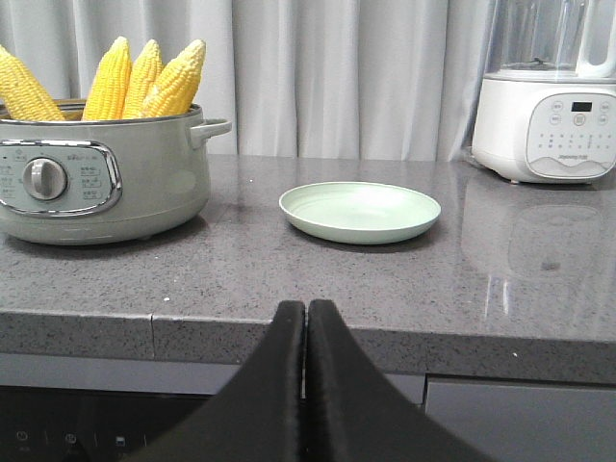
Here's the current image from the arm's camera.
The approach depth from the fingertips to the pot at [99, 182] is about 33.9 centimetres.
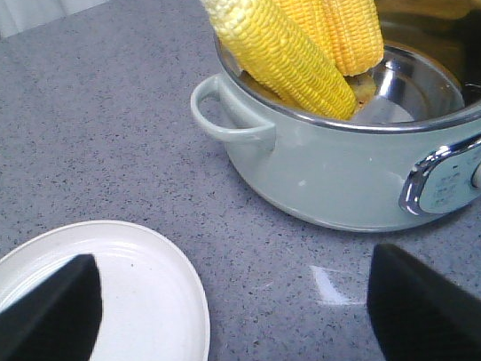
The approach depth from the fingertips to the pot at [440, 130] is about 15.5 centimetres.
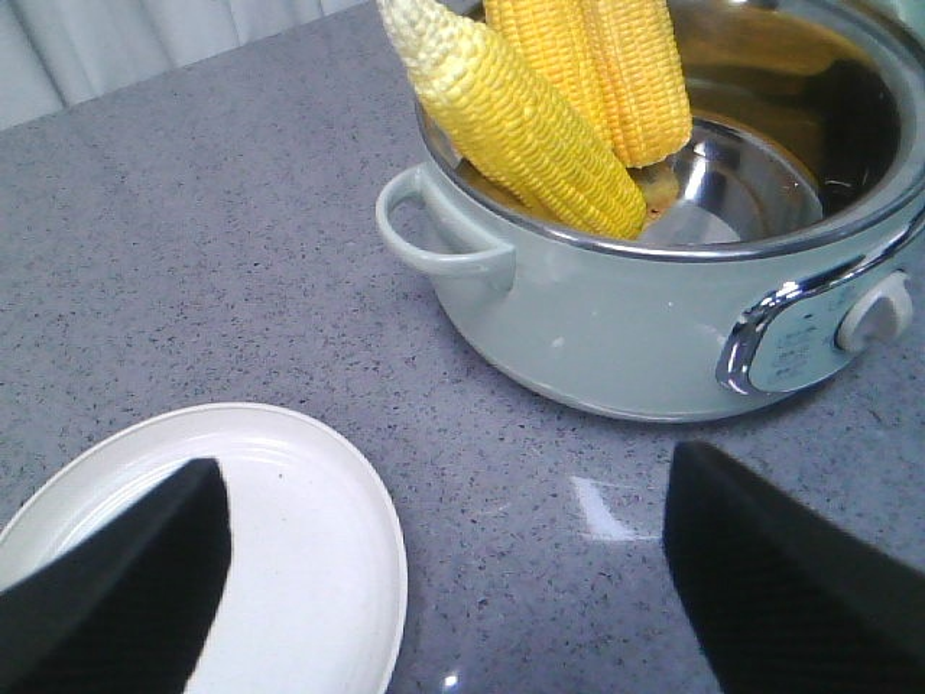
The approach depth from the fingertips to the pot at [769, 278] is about 15.6 centimetres.
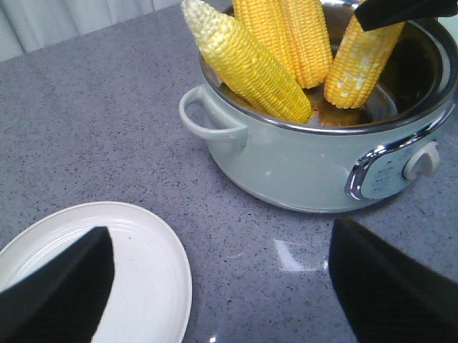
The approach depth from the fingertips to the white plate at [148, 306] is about 14.6 centimetres.
